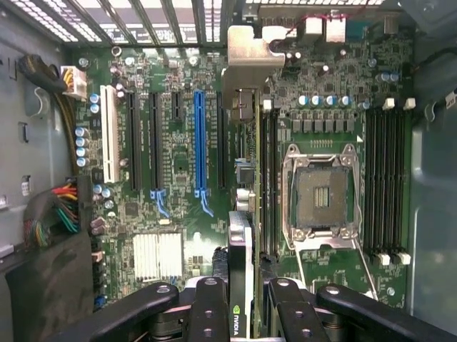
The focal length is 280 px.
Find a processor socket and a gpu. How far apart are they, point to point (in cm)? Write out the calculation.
Processor socket: at (321, 193), depth ≈ 27.2 cm
Gpu: at (242, 249), depth ≈ 12.8 cm
Gap across the image ≈ 8.6 cm
Depth gap = 27.2 - 12.8 = 14.4 cm
Straight-line distance = sqrt(gap across the image^2 + depth gap^2) = sqrt(8.6^2 + 14.4^2) = 16.8 cm
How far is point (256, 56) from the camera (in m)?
0.122
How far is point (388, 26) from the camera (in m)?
0.242
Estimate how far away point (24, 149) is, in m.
0.202
